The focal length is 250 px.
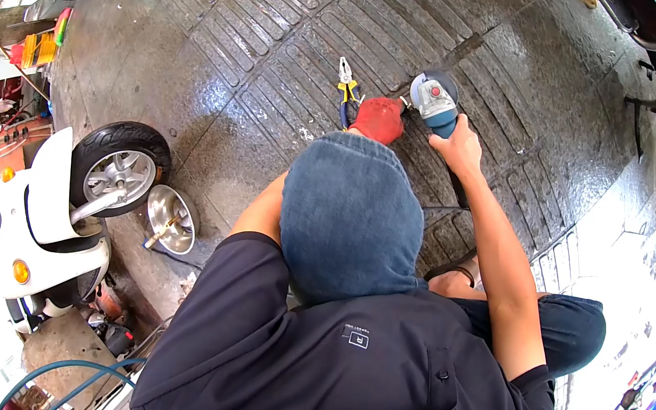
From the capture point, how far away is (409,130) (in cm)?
55.2

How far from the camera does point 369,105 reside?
444 mm

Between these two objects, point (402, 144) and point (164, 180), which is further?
point (164, 180)

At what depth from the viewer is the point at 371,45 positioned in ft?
1.637

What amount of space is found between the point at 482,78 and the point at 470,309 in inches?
19.62

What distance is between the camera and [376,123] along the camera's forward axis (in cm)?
42.1

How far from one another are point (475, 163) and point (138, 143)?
2.608ft

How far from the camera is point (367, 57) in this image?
511mm

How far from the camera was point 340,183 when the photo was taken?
0.621ft

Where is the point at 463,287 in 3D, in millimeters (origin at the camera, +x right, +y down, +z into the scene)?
(322, 199, 518)

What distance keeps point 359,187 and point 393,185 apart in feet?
0.092

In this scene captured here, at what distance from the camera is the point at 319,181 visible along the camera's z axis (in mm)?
198

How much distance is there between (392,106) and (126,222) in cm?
120.7

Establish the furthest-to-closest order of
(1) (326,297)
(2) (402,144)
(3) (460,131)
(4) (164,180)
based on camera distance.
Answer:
1. (4) (164,180)
2. (2) (402,144)
3. (3) (460,131)
4. (1) (326,297)

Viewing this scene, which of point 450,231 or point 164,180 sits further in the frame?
point 164,180

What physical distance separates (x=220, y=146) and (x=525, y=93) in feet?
2.759

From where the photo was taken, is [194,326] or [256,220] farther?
[256,220]

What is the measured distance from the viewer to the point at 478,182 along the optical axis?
36.8cm

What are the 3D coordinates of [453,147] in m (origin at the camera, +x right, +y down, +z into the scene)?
(0.226, -0.102, 0.407)

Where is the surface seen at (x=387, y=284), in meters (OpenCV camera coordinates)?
(0.068, 0.091, 0.275)

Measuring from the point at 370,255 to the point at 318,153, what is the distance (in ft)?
0.315

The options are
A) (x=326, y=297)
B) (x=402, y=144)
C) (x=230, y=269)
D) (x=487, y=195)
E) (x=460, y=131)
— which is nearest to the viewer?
(x=230, y=269)

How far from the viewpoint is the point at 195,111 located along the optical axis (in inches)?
26.22
